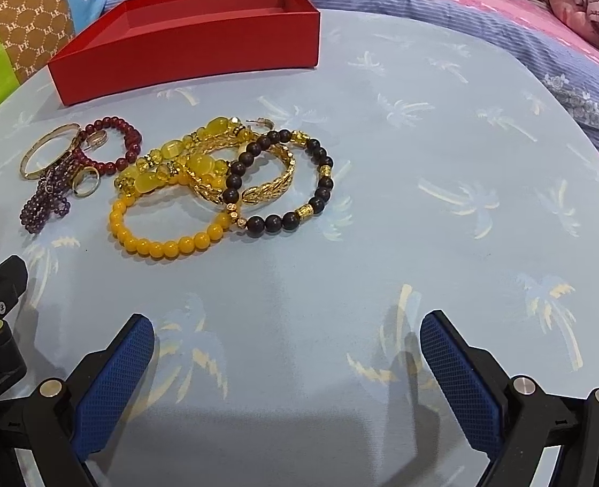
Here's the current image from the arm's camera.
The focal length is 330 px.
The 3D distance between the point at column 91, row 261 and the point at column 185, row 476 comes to 0.108 meters.
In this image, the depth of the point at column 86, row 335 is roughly 0.118 meters.
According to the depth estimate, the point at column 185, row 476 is 0.090 meters from the camera.
